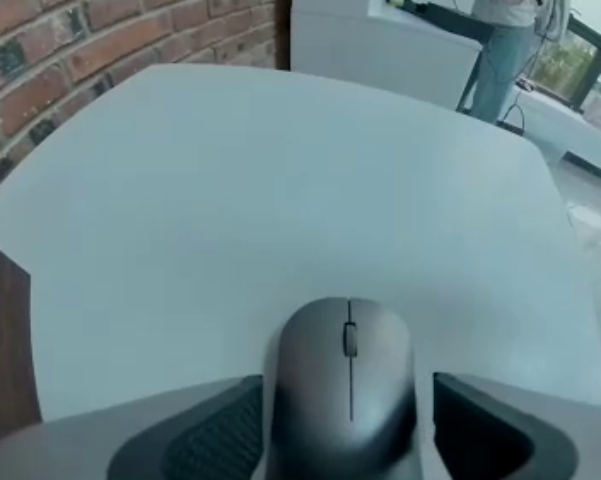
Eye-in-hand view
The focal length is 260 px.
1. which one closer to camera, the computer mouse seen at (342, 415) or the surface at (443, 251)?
The computer mouse seen at (342, 415), it seems.
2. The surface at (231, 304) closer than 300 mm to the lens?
Yes
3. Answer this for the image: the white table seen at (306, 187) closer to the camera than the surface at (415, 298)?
No
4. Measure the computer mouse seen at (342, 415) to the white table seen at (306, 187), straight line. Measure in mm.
About 149 mm apart.
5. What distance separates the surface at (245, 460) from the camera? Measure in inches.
Maybe 2.8 in.
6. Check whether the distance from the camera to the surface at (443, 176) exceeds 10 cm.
Yes
